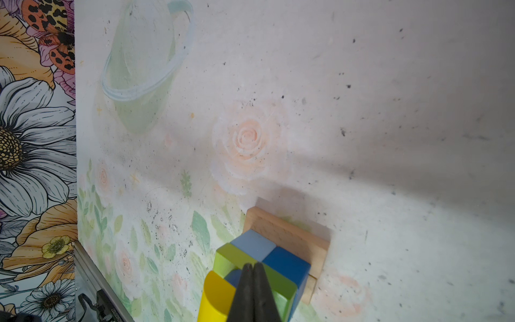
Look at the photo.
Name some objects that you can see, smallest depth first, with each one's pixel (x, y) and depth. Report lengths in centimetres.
yellow block: [218, 295]; 10.2 cm
green block: [284, 291]; 11.1 cm
green block: [228, 258]; 12.9 cm
wooden block: [228, 258]; 12.9 cm
blue block: [296, 269]; 13.2 cm
wooden block: [313, 249]; 14.0 cm
wooden block: [309, 288]; 14.4 cm
blue block: [257, 247]; 14.8 cm

